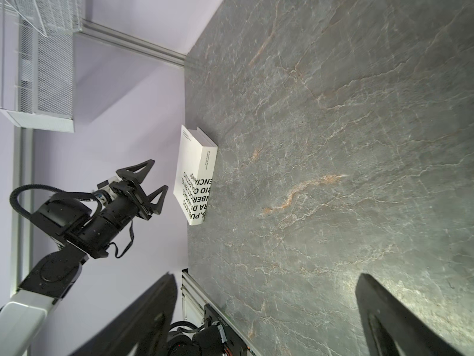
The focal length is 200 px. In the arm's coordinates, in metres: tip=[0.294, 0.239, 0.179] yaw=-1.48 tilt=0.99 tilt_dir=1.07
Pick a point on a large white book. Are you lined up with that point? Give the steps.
Large white book: pixel (198, 149)
Going straight down, the gripper lands at: (395, 227)
Error right in the picture ≈ -0.406 m
Error up in the picture ≈ 0.109 m
Picture right, in the arm's axes = (cos(yaw), sin(yaw)) = (cos(-1.48), sin(-1.48)) = (0.091, -0.996)
Picture up, in the arm's axes = (-sin(yaw), cos(yaw)) = (0.996, 0.091)
Move = error right × picture right + error up × picture up = -0.406 × (0.091, -0.996) + 0.109 × (0.996, 0.091) = (0.072, 0.414) m
New position = tip + move = (0.294, 0.239) + (0.072, 0.414) = (0.366, 0.653) m
Length of the move = √(0.072² + 0.414²) = 0.420 m
Lined up (within 0.02 m)? 0.420 ≥ 0.02, so no
